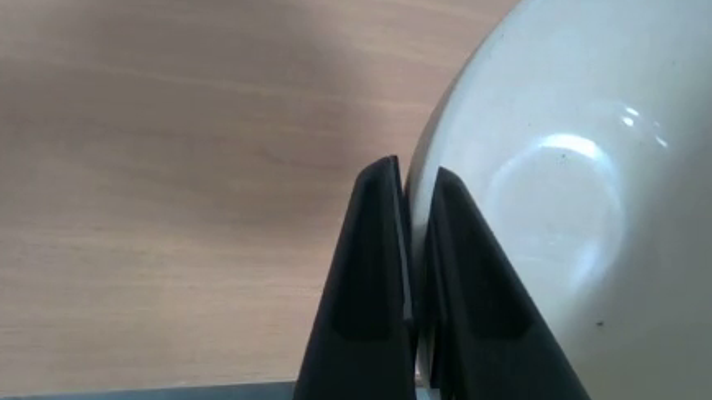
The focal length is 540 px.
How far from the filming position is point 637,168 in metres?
0.163

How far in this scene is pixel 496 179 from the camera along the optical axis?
0.520ft

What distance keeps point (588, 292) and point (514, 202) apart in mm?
39

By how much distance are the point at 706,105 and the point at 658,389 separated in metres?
0.083

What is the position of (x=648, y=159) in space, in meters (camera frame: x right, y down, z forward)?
(0.091, -0.012, 0.162)

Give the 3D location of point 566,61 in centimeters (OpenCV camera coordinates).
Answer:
(5.7, -3.7, 14.3)

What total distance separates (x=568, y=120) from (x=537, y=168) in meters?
0.017

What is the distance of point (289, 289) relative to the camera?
24.7cm

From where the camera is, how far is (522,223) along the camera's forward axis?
0.163 meters

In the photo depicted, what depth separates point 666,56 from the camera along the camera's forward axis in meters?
0.143

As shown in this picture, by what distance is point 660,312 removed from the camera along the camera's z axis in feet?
0.526

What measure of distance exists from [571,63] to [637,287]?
0.244 ft

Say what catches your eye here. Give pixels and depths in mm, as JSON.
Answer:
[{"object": "large bowl", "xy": [666, 150], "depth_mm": 160}]

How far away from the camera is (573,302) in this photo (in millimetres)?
166

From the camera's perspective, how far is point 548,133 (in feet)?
0.521
